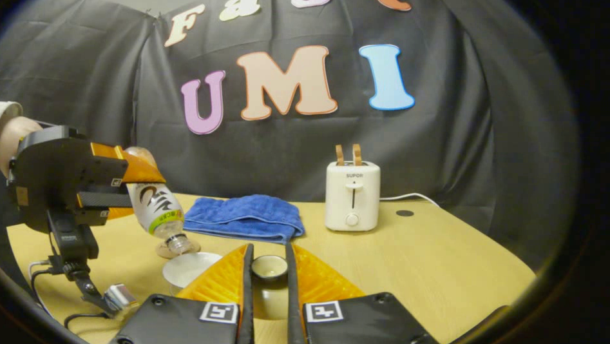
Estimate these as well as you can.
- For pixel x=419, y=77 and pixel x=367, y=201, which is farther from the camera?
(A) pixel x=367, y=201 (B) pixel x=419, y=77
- (B)
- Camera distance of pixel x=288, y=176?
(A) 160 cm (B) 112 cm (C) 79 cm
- (C)
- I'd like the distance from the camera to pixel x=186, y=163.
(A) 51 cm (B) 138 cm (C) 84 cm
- (C)
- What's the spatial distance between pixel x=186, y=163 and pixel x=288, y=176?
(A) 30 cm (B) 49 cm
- (B)
